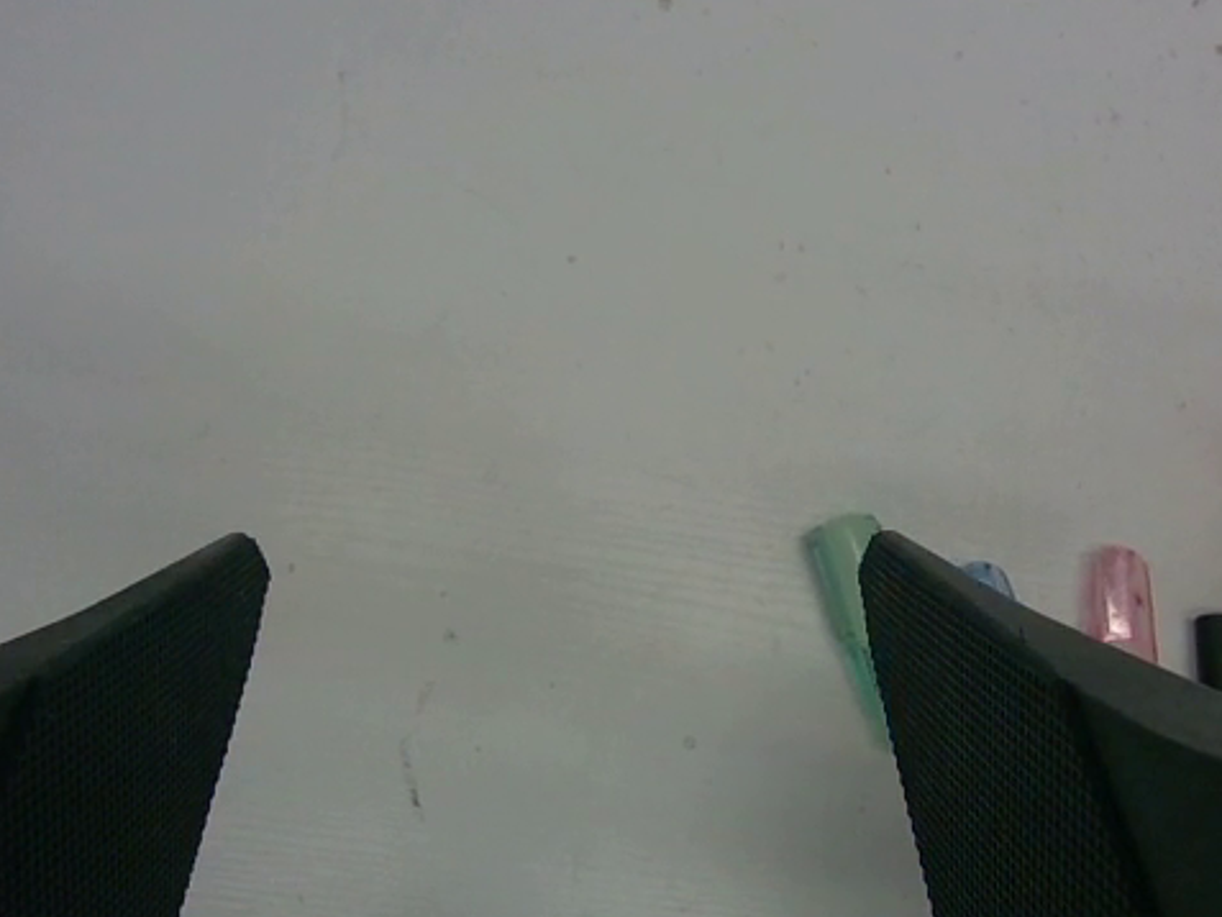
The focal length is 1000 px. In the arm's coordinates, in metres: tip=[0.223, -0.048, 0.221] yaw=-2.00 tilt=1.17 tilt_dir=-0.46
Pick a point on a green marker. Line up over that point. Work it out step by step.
Green marker: pixel (836, 546)
Where the gripper would land: (527, 711)
Gap right in the image ≈ 0.112 m
Gap up in the image ≈ 0.058 m
Image right, in the arm's axes = (cos(yaw), sin(yaw)) = (cos(-2.00), sin(-2.00)) = (-0.416, -0.909)
Image up, in the arm's axes = (-sin(yaw), cos(yaw)) = (0.909, -0.416)
Move = gap right × image right + gap up × image up = 0.112 × (-0.416, -0.909) + 0.058 × (0.909, -0.416) = (0.006, -0.126) m
Target = tip + move = (0.223, -0.048) + (0.006, -0.126) = (0.229, -0.174) m
Length of the move = √(0.006² + (-0.126)²) = 0.126 m
Lined up before moving (within 0.02 m)? 0.126 ≥ 0.02, so no
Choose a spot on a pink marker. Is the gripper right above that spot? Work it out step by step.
Pink marker: pixel (1115, 585)
Where the gripper would land: (527, 711)
Gap right in the image ≈ 0.220 m
Gap up in the image ≈ 0.046 m
Image right, in the arm's axes = (cos(yaw), sin(yaw)) = (cos(-2.00), sin(-2.00)) = (-0.416, -0.909)
Image up, in the arm's axes = (-sin(yaw), cos(yaw)) = (0.909, -0.416)
Move = gap right × image right + gap up × image up = 0.220 × (-0.416, -0.909) + 0.046 × (0.909, -0.416) = (-0.050, -0.219) m
Target = tip + move = (0.223, -0.048) + (-0.050, -0.219) = (0.173, -0.267) m
Length of the move = √((-0.050)² + (-0.219)²) = 0.225 m
Lined up (within 0.02 m)? 0.225 ≥ 0.02, so no
